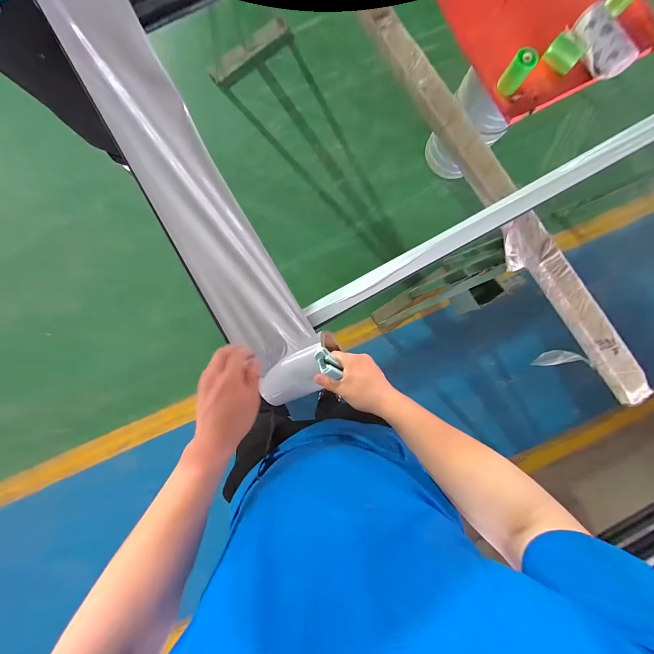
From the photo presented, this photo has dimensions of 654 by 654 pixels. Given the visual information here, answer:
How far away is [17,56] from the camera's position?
0.83 metres

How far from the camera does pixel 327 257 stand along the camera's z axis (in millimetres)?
1551

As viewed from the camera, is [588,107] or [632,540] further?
[588,107]

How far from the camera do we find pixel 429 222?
158.9 cm

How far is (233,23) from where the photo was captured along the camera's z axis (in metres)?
1.34

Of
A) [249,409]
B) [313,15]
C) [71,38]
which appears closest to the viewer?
[249,409]

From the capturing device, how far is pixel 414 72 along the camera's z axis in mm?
615

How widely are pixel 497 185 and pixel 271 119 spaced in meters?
1.35

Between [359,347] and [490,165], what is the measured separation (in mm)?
1071

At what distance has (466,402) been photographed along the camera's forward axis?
1.49m

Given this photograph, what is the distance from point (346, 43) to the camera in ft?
5.08

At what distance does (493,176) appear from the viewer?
0.61 m

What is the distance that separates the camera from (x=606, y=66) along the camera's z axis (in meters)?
0.79

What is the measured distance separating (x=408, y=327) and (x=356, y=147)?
3.342 ft

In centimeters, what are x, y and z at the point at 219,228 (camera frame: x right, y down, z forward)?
(-18.7, -17.1, 50.7)

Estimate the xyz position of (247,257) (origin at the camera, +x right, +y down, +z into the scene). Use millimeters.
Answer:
(-137, -121, 503)

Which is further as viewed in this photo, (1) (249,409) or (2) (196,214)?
(2) (196,214)

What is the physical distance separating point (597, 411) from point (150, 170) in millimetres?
2054

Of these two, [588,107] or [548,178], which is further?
[588,107]

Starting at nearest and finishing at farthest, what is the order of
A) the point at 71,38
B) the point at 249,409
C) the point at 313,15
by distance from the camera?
the point at 249,409
the point at 71,38
the point at 313,15

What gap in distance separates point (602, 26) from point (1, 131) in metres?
2.64

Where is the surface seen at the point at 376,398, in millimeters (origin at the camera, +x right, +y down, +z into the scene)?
(75, 108, 439)

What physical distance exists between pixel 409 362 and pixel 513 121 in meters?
1.03
